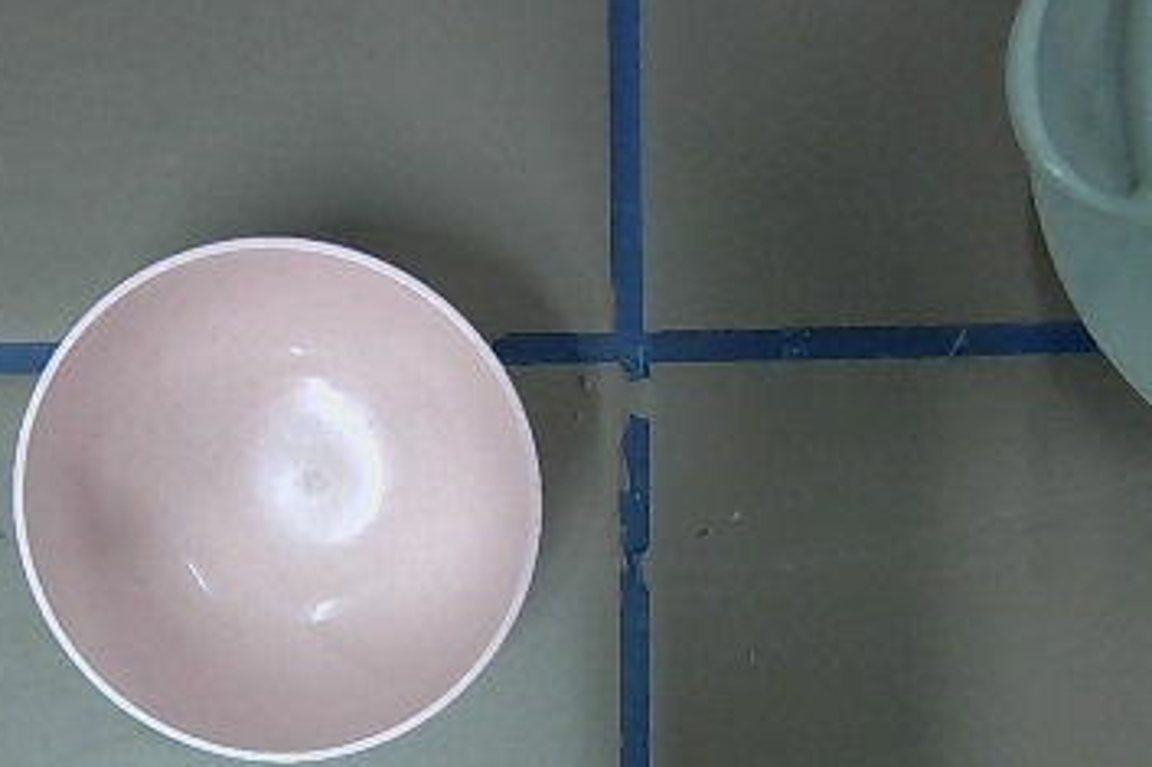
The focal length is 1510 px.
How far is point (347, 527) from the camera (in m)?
0.49
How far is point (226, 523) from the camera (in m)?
0.49
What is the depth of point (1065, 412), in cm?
48.7
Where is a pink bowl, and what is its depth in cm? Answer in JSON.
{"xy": [279, 484], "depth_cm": 48.6}
